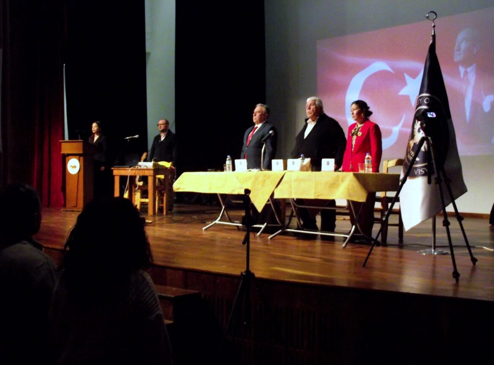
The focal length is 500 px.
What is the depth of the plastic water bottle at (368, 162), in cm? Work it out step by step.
Edges: (367, 152), (368, 172)
Actual size: about 17.0 cm
Size in pixels = sqrt((368 - 367)^2 + (172 - 152)^2) = 20 px
Depth = focal length * actual size / size in pixels = 500 * 17.0 / 20 = 425.0 cm
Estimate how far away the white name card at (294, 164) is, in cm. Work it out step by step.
Edges: (286, 163), (301, 163)
Actual size: about 12.8 cm
Size in pixels = 301 - 286 = 15 px
Depth = focal length * actual size / size in pixels = 500 * 12.8 / 15 = 426.7 cm
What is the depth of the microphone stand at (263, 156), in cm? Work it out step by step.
Edges: (264, 143), (263, 170)
Actual size: about 26.5 cm
Size in pixels = sqrt((264 - 263)^2 + (170 - 143)^2) = 27 px
Depth = focal length * actual size / size in pixels = 500 * 26.5 / 27 = 490.7 cm
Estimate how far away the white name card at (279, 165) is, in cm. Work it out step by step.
Edges: (271, 165), (285, 165)
Actual size: about 12.2 cm
Size in pixels = 285 - 271 = 14 px
Depth = focal length * actual size / size in pixels = 500 * 12.2 / 14 = 435.7 cm
